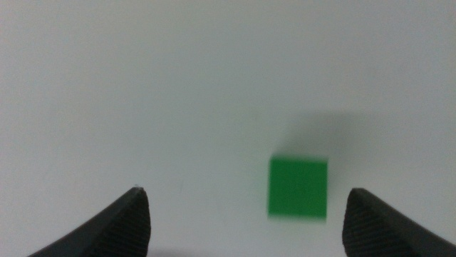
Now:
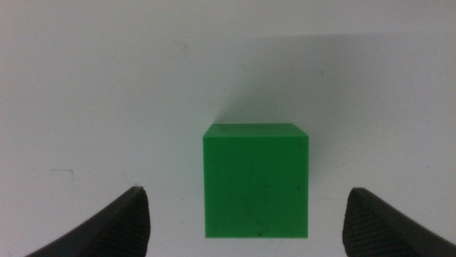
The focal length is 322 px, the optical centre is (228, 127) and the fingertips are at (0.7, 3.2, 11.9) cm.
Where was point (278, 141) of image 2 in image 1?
[310, 164]
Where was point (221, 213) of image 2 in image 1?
[278, 202]
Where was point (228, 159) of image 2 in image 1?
[282, 174]
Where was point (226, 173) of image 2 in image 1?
[281, 181]
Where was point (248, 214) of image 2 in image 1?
[293, 204]
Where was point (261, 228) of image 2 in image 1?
[299, 213]
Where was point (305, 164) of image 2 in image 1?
[324, 178]
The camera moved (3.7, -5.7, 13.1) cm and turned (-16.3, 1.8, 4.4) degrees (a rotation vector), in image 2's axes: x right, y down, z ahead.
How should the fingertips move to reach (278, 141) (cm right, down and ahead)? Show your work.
Same point in image 1: (310, 164)
Lens distortion: small
With the camera's turn undone = (310, 164) rotated by (16.3, -1.8, -4.4) degrees = (299, 66)
Parallax in y = 66 − 141 = -75 px
Pixels from centre = 66 − 127 = -61 px
Depth = (focal length × move down − pixels from centre × move ahead) / parallax = (322 × (-5.7) − (-61) × 13.1) / (-75) = (-1835.4 − (-799.1)) / (-75) = -1036.3 / (-75) = 13.8 cm
Right of the camera = (x − centre x) × depth / focal length = (278 − 228) × 13.8 / 322 = 2.1 cm
Down from the camera = (y − centre y) × depth / focal length = (141 − 127) × 13.8 / 322 = 0.6 cm
Offset = (right, down, depth) − fingertips = (2.1, 0.6, 13.8) − (0.7, 3.2, 11.9) = (1.4, -2.6, 1.9) cm
Is that point where the fingertips would close? no
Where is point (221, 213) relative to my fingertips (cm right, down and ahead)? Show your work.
Same point in image 1: (278, 202)
Lens distortion: small
With the camera's turn undone = (278, 202) rotated by (16.3, -1.8, -4.4) degrees = (269, 105)
Parallax in y = 105 − 213 = -108 px
Pixels from centre = 105 − 127 = -22 px
Depth = (focal length × move down − pixels from centre × move ahead) / parallax = (322 × (-5.7) − (-22) × 13.1) / (-108) = (-1835.4 − (-288.2)) / (-108) = -1547.2 / (-108) = 14.3 cm
Right of the camera = (x − centre x) × depth / focal length = (221 − 228) × 14.3 / 322 = -0.3 cm
Down from the camera = (y − centre y) × depth / focal length = (213 − 127) × 14.3 / 322 = 3.8 cm
Offset = (right, down, depth) − fingertips = (-0.3, 3.8, 14.3) − (0.7, 3.2, 11.9) = (-1.0, 0.6, 2.4) cm
Is that point where the fingertips would close? no
